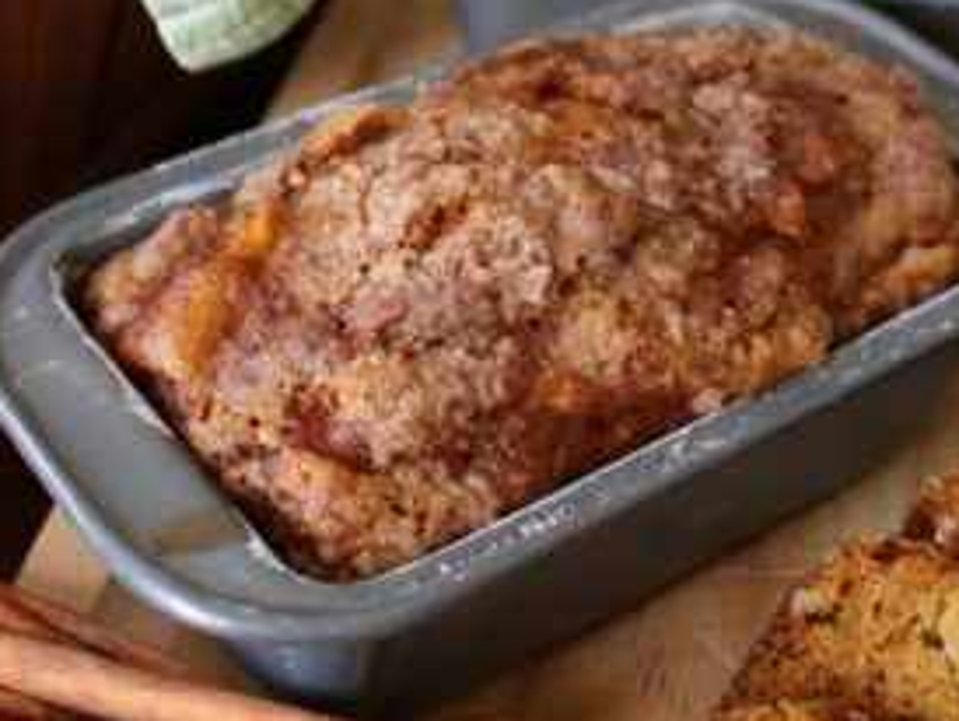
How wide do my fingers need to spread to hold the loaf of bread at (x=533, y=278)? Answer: 2.4 inches
